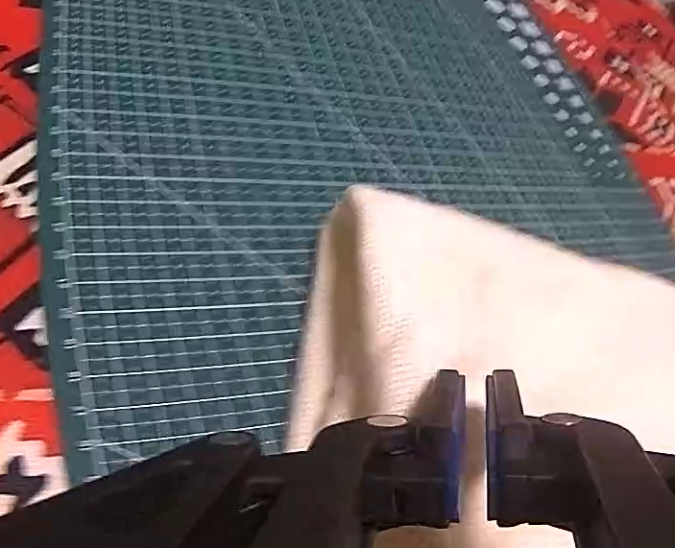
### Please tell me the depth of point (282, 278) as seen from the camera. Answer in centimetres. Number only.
23.7

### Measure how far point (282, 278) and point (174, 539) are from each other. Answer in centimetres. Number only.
16.7

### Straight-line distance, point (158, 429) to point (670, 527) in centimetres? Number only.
15.1

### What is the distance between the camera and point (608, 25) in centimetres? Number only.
46.6

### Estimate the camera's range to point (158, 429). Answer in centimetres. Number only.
19.2

